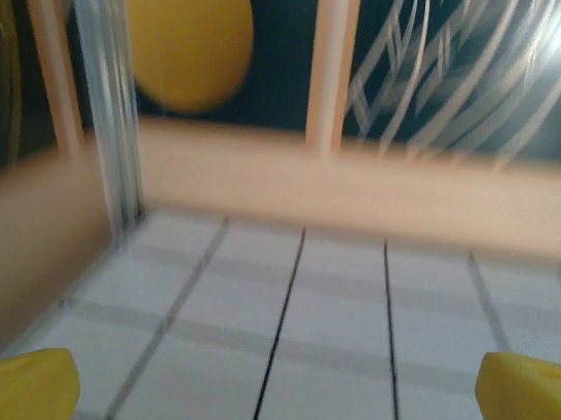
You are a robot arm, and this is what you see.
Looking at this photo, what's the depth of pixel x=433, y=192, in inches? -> 19.1 in
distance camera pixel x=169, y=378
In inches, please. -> 12.0 in
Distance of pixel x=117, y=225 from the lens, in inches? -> 21.0 in
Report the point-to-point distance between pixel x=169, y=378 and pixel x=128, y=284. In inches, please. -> 5.1 in
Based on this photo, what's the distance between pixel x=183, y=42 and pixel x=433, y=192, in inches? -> 13.3 in
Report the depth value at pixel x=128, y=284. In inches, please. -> 15.8 in
